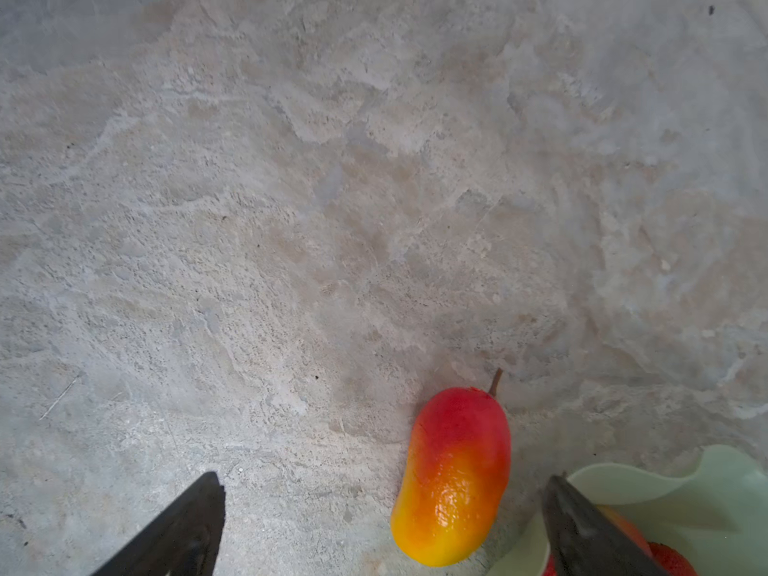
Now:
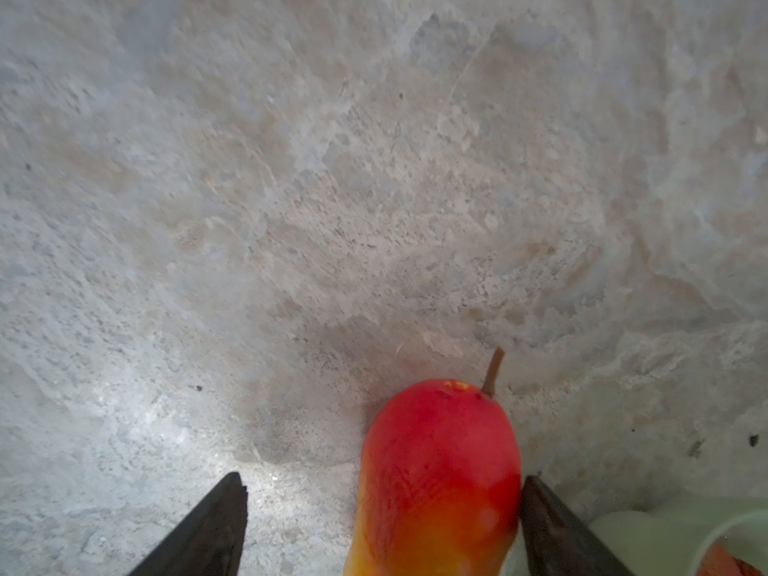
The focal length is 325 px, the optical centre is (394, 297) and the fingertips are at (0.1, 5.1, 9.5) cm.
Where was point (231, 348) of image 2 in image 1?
[339, 355]
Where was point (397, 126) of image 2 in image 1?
[445, 242]
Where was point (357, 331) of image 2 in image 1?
[412, 355]
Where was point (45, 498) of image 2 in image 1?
[216, 434]
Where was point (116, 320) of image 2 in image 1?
[280, 330]
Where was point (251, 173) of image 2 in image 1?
[365, 259]
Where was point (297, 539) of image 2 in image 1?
[358, 495]
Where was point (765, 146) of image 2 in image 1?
[669, 271]
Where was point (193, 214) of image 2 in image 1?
[332, 277]
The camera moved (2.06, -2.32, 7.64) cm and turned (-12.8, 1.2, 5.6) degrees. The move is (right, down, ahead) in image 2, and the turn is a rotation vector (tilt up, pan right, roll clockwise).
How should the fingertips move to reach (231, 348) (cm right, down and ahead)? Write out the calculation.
Same point in image 1: (339, 355)
Lens distortion: small
With the camera's turn undone = (339, 355) rotated by (12.8, -1.2, -5.6) degrees = (335, 287)
Parallax in x = 335 − 231 = 104 px
Pixels from centre = 335 − 394 = -59 px
Depth = (focal length × move right − pixels from centre × move ahead) / parallax = (325 × 2.06 − (-59) × 7.64) / 104 = (669.5 − (-450.76)) / 104 = 1120.26 / 104 = 10.8 cm
Right of the camera = (x − centre x) × depth / focal length = (231 − 394) × 10.8 / 325 = -5.4 cm
Down from the camera = (y − centre y) × depth / focal length = (348 − 297) × 10.8 / 325 = 1.7 cm
Offset = (right, down, depth) − fingertips = (-5.4, 1.7, 10.8) − (0.1, 5.1, 9.5) = (-5.5, -3.4, 1.3) cm
Would the fingertips close on that exact spot? no
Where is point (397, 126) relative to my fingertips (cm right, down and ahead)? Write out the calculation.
Same point in image 1: (445, 242)
Lens distortion: small
With the camera's turn undone = (445, 242) rotated by (12.8, -1.2, -5.6) degrees = (432, 159)
Parallax in x = 432 − 397 = 35 px
Pixels from centre = 432 − 394 = 38 px
Depth = (focal length × move right − pixels from centre × move ahead) / parallax = (325 × 2.06 − 38 × 7.64) / 35 = (669.5 − 290.32) / 35 = 379.18 / 35 = 10.8 cm
Right of the camera ≈ 0.1 cm
Down from the camera ≈ -5.4 cm
Offset = (right, down, depth) − fingertips = (0.1, -5.4, 10.8) − (0.1, 5.1, 9.5) = (0.0, -10.5, 1.3) cm
Would the fingertips close on that exact spot? no
